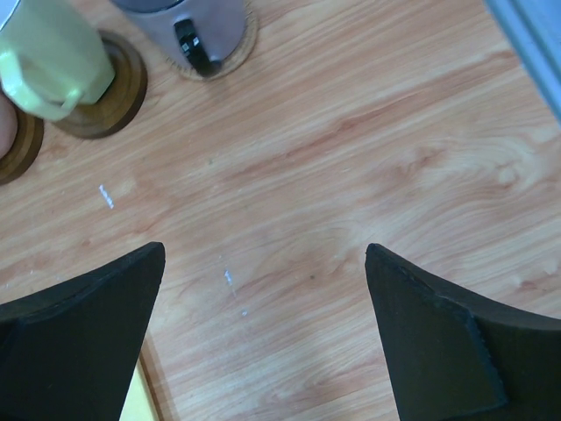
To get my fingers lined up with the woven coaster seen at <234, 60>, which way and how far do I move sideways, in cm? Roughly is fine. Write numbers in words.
left by three centimetres
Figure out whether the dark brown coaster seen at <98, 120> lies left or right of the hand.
left
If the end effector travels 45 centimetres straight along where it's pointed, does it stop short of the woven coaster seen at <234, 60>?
nope
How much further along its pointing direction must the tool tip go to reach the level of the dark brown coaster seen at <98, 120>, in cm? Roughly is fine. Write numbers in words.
nineteen centimetres
